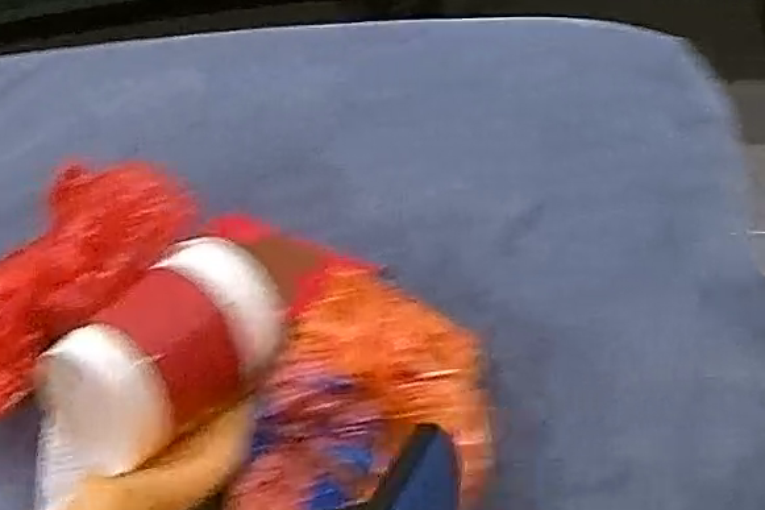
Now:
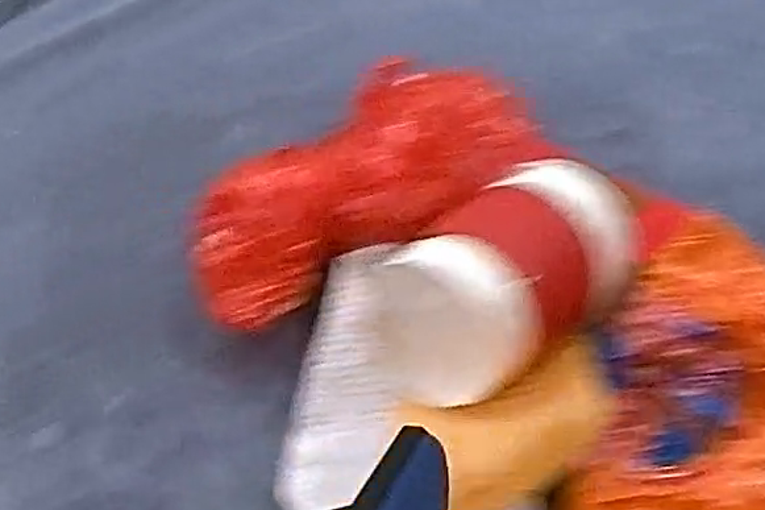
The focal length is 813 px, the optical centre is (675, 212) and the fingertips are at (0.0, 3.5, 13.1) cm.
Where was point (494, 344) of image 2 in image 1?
[129, 421]
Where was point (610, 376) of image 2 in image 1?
[260, 435]
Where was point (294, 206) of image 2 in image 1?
[14, 305]
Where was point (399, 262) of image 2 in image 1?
[56, 353]
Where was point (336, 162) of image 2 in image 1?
[39, 262]
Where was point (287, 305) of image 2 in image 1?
[18, 394]
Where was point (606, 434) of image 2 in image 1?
[259, 490]
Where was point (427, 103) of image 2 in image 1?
[95, 199]
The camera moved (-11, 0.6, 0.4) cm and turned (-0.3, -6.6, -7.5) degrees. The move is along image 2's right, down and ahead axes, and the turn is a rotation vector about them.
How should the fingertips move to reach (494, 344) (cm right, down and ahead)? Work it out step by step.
Match in image 1: (129, 421)
Lens distortion: too large to triangulate
Depth by eye ≈ 24.1 cm
Right of the camera ≈ -5.5 cm
Down from the camera ≈ 4.0 cm
From the fingertips = (right, down, depth) - fingertips = (-5.5, 4.0, 24.1) - (0.0, 3.5, 13.1) = (-5.5, 0.5, 11.0) cm
Would the fingertips close on that exact spot? no
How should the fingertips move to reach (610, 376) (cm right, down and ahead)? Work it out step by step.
Match in image 1: (260, 435)
Lens distortion: too large to triangulate
Depth by eye ≈ 28.6 cm
Right of the camera = (x - centre x) · depth / focal length = (610 - 675) · 28.6 / 813 = -2.3 cm
Down from the camera = (y - centre y) · depth / focal length = (376 - 212) · 28.6 / 813 = 5.8 cm
From the fingertips = (right, down, depth) - fingertips = (-2.3, 5.8, 28.6) - (0.0, 3.5, 13.1) = (-2.3, 2.3, 15.5) cm
Would the fingertips close on that exact spot? no
